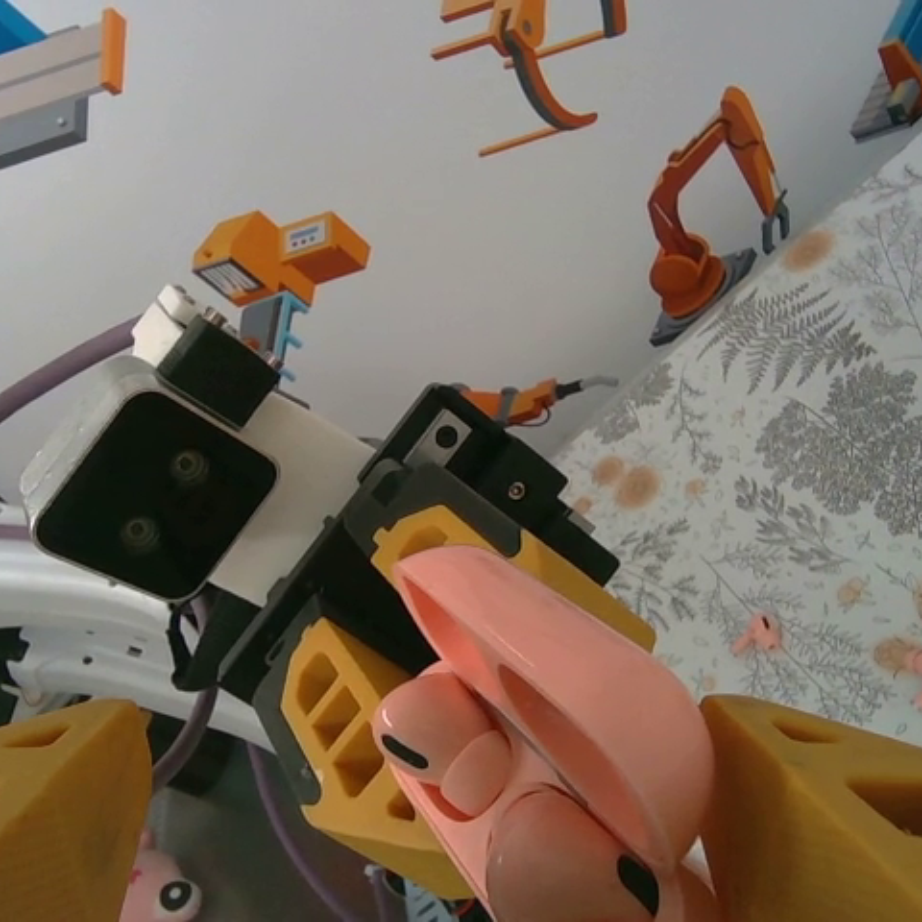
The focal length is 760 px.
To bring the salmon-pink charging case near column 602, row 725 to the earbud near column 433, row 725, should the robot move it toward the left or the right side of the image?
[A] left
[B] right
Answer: [A] left
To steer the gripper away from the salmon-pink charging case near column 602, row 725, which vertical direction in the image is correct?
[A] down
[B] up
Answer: [A] down
